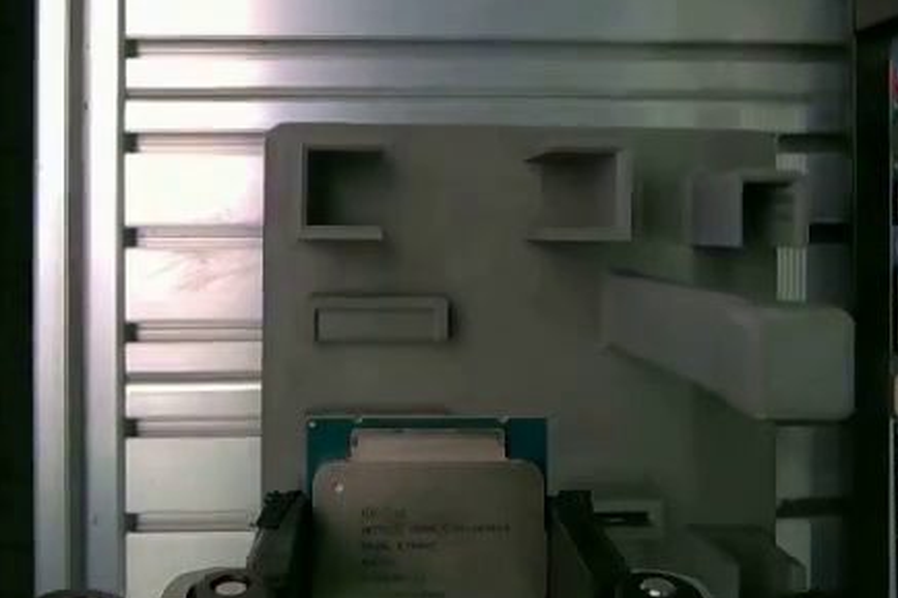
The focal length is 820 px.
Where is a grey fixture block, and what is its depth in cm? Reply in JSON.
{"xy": [776, 359], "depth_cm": 20.6}
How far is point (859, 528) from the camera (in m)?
0.344
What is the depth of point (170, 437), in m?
0.344
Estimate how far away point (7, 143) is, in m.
1.163
